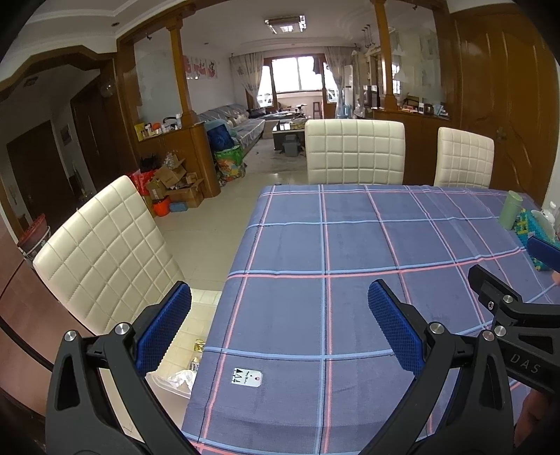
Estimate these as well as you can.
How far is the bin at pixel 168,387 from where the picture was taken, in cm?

~33.5 centimeters

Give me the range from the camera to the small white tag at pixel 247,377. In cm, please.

~25.3 centimeters

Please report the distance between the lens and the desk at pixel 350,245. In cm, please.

~45.5 centimeters

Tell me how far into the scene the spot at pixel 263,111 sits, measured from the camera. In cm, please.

~530.2 centimeters

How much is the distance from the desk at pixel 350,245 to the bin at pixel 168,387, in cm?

~53.0 centimeters

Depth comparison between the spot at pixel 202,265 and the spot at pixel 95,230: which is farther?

the spot at pixel 202,265

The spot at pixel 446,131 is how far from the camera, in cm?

~65.4 centimeters

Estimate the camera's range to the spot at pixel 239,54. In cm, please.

~438.2 centimeters

